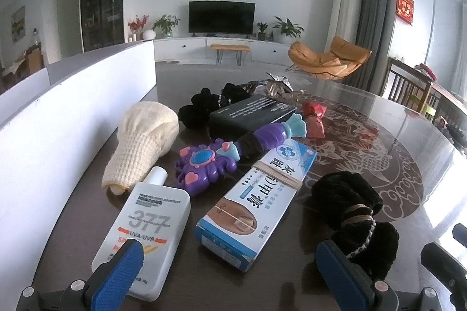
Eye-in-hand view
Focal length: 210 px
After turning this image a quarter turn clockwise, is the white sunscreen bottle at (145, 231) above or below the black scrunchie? above
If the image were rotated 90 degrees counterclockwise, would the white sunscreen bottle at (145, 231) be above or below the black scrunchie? below
